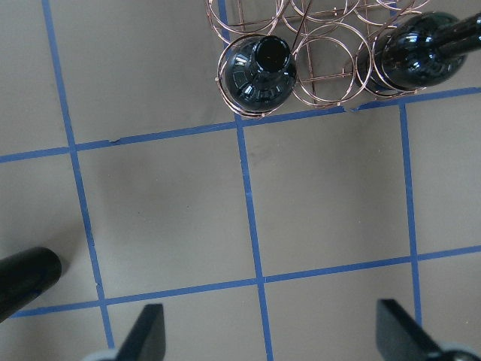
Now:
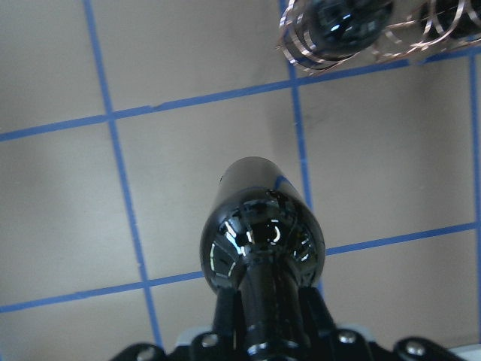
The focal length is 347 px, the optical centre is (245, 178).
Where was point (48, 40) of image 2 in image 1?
[19, 80]
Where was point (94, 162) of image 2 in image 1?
[57, 190]
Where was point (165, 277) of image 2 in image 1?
[119, 297]
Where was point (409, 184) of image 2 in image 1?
[347, 219]
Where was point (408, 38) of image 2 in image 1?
[344, 87]
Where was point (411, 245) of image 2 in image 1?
[349, 275]
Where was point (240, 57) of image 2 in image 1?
[191, 100]
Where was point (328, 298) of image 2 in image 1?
[271, 322]
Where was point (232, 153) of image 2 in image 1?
[183, 185]
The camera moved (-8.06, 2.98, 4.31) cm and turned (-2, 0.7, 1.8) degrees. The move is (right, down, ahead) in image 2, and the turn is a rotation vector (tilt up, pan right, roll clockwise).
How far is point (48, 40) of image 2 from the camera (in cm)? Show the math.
Same point in image 1: (19, 80)
Lens distortion: small
Without the rotation = (19, 80) rotated by (2, -0.7, -1.8) degrees = (7, 73)
Disparity in x = 7 − 48 = -41 px
Pixels from centre = 7 − 245 = -238 px
Depth = (focal length × move right − pixels from centre × move ahead) ÷ disparity = (347 × (-8.06) − (-238) × 4.31) ÷ (-41) = (-2796.82 − (-1025.78)) ÷ (-41) = -1771.04 ÷ (-41) = 43.2 cm
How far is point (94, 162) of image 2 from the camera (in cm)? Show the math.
Same point in image 1: (57, 190)
Lens distortion: small
Without the rotation = (57, 190) rotated by (2, -0.7, -1.8) degrees = (52, 184)
Disparity in x = 52 − 94 = -42 px
Pixels from centre = 52 − 245 = -193 px
Depth = (focal length × move right − pixels from centre × move ahead) ÷ disparity = (347 × (-8.06) − (-193) × 4.31) ÷ (-42) = (-2796.82 − (-831.83)) ÷ (-42) = -1964.99 ÷ (-42) = 46.8 cm
